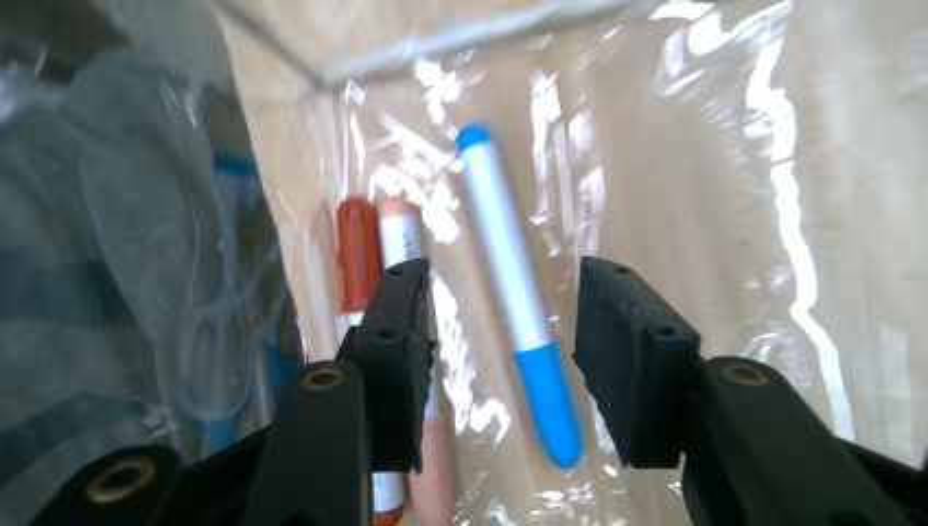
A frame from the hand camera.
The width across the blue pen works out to 0.014 m.
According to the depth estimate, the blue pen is 0.178 m from the camera.
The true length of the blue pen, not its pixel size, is 0.137 m.
